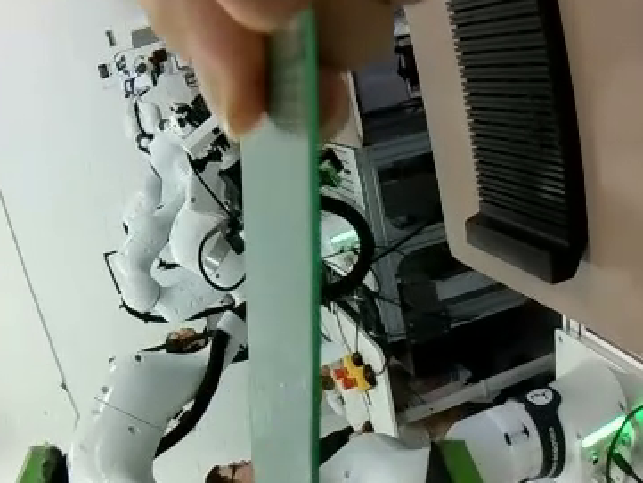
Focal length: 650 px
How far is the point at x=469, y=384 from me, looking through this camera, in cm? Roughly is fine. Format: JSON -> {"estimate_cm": 234}
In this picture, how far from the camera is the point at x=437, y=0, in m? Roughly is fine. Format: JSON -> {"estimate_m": 0.75}
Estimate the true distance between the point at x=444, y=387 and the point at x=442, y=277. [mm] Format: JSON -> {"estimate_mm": 426}
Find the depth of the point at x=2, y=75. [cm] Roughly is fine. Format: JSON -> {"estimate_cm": 405}
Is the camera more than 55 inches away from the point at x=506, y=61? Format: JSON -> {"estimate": false}
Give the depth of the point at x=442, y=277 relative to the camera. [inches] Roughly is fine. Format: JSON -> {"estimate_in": 89}
